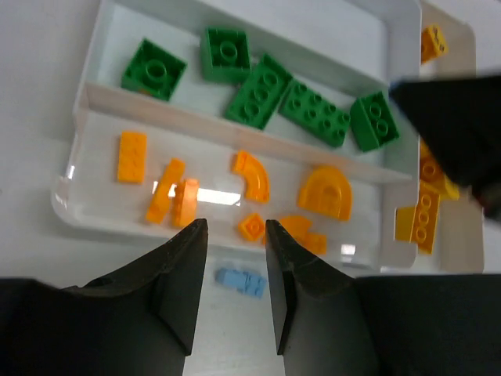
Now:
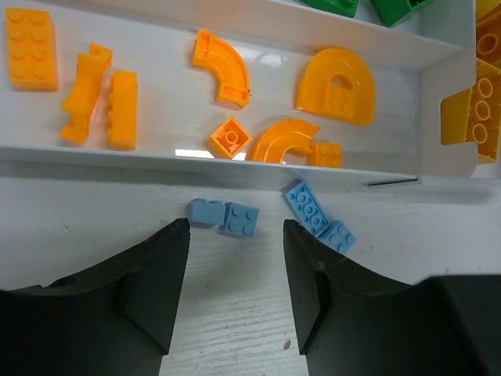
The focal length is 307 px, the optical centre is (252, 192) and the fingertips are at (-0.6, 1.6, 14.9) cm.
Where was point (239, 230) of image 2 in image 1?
[252, 292]
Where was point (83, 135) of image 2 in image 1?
[161, 221]
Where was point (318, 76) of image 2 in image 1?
[315, 186]
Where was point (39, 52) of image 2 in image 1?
[137, 161]
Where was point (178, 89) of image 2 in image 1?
[221, 188]
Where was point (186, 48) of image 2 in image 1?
[230, 159]
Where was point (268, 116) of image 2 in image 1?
[280, 211]
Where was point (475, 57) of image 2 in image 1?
[419, 182]
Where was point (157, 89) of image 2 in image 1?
[208, 187]
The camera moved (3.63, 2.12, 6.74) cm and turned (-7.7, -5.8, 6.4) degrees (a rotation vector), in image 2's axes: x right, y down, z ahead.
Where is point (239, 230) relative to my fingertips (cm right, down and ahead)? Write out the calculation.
In image 1: (252, 292)
Lens distortion: small
With the camera's turn undone = (252, 292) rotated by (7.7, 5.8, -6.4) degrees = (291, 246)
Disparity in x = 291 - 239 = 52 px
Pixels from centre = 291 - 252 = 39 px
Depth = (focal length * move right - pixels from centre * move ahead) / disparity = (307 * 3.63 - 39 * 6.74) / 52 = (1114.41 - 262.86) / 52 = 851.55 / 52 = 16.4 cm
Right of the camera = (x - centre x) * depth / focal length = (239 - 252) * 16.4 / 307 = -0.7 cm
Down from the camera = (y - centre y) * depth / focal length = (230 - 192) * 16.4 / 307 = 2.0 cm
From the fingertips = (right, down, depth) - fingertips = (-0.7, 2.0, 16.4) - (-0.6, 1.6, 14.9) = (-0.1, 0.4, 1.5) cm
Is that point where the fingertips would close? maybe
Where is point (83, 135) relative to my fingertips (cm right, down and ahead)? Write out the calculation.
In image 1: (161, 221)
Lens distortion: small
With the camera's turn undone = (161, 221) rotated by (7.7, 5.8, -6.4) degrees = (196, 187)
Disparity in x = 196 - 83 = 113 px
Pixels from centre = 196 - 252 = -56 px
Depth = (focal length * move right - pixels from centre * move ahead) / disparity = (307 * 3.63 - (-56) * 6.74) / 113 = (1114.41 - (-377.44)) / 113 = 1491.85 / 113 = 13.2 cm
Right of the camera = (x - centre x) * depth / focal length = (83 - 252) * 13.2 / 307 = -7.3 cm
Down from the camera = (y - centre y) * depth / focal length = (135 - 192) * 13.2 / 307 = -2.5 cm
From the fingertips = (right, down, depth) - fingertips = (-7.3, -2.5, 13.2) - (-0.6, 1.6, 14.9) = (-6.7, -4.1, -1.7) cm
Is that point where the fingertips would close? no
